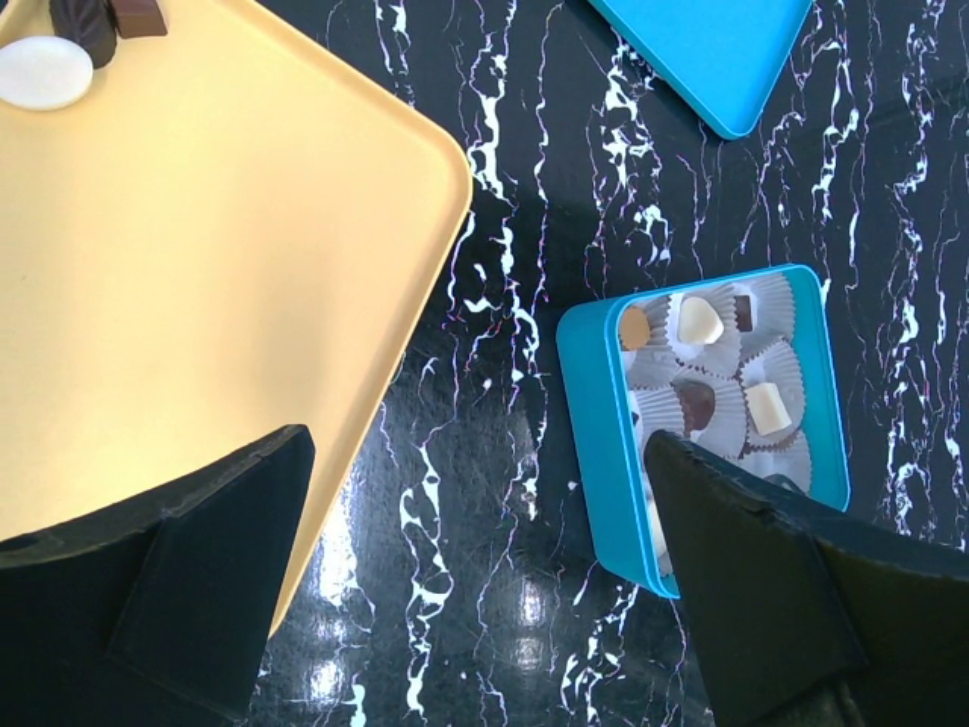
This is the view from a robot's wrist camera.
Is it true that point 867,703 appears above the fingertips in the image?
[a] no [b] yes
[a] no

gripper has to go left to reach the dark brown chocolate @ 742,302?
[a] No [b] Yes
[a] No

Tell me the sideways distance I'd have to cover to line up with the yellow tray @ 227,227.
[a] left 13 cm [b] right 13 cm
[a] left 13 cm

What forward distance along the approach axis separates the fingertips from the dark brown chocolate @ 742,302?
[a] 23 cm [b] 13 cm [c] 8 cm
[a] 23 cm

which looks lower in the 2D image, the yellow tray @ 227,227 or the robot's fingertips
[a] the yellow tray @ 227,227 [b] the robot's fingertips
[b] the robot's fingertips

